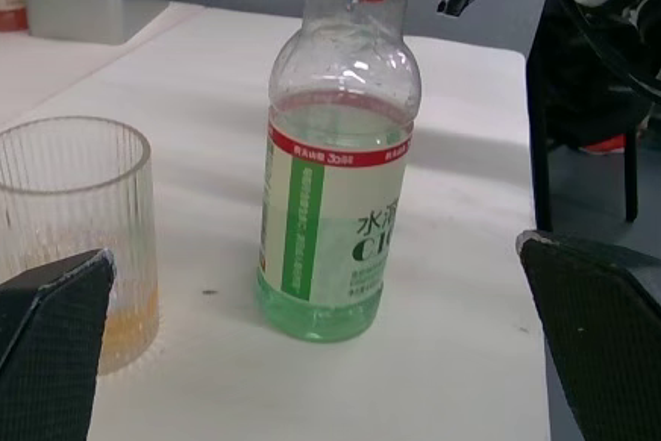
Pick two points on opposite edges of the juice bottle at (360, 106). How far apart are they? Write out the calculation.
True size ≈ 5.8 cm
Opposite edges: (270, 100), (417, 110)
Size in the image = sqrt((417 - 270)^2 + (110 - 100)^2) = 147 px
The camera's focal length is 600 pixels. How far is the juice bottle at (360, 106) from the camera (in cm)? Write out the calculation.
Distance from the camera = focal length * true size / size in the image = 600 * 5.8 / 147 = 23.7 cm
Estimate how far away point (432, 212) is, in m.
0.38
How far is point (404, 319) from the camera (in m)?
0.30
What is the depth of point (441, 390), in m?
0.26
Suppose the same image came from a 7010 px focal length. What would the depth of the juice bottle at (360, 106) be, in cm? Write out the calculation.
Distance from the camera = focal length * true size / size in the image = 7010 * 5.8 / 147 = 276.6 cm
